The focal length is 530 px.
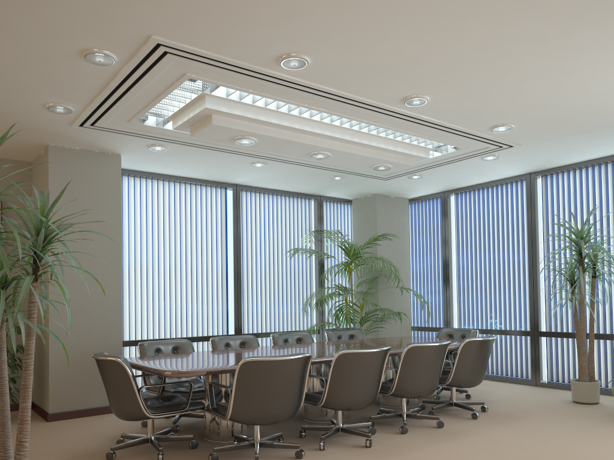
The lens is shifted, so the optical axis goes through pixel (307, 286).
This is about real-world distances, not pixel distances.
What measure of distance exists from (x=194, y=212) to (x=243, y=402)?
4.34 m

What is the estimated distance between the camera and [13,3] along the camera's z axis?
311 centimetres

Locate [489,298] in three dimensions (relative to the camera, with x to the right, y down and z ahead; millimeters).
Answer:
(2850, 194, 8254)

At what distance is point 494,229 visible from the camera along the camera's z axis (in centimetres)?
819

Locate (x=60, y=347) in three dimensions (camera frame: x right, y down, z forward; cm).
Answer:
(-271, 67, 582)

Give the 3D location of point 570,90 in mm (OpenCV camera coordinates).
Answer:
(2271, -1686, 4557)

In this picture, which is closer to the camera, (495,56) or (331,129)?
(495,56)

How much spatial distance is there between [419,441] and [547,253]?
13.6 feet

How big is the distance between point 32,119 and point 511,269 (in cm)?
651

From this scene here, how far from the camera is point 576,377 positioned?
7.16 meters

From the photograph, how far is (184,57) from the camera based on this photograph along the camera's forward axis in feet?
12.5

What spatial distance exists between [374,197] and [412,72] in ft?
15.6

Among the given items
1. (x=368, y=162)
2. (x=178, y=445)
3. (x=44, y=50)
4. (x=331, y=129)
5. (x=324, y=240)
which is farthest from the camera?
(x=324, y=240)

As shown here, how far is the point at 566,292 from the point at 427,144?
3.02 m

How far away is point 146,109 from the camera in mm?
4804

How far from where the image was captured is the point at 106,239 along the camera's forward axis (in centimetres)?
615

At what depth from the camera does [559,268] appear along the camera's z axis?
24.2 ft

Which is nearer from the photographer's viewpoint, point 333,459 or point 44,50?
point 44,50

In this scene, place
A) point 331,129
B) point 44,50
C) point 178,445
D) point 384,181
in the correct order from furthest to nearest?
point 384,181 > point 331,129 > point 178,445 > point 44,50

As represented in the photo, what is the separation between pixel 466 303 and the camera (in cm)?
855

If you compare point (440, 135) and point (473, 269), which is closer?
point (440, 135)

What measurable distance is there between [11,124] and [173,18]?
9.13ft

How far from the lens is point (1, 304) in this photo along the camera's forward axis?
2.13 metres
